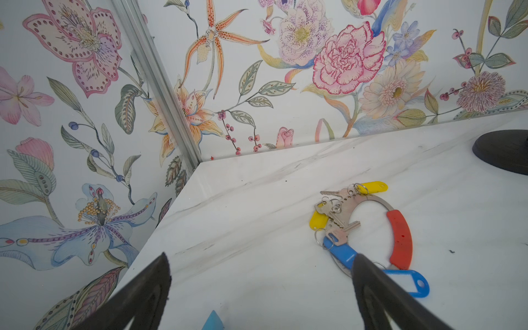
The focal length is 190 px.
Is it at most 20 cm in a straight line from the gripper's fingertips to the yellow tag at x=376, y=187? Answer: Nope
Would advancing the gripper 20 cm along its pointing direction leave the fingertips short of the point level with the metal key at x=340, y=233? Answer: Nope
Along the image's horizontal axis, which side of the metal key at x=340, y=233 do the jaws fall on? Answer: Left
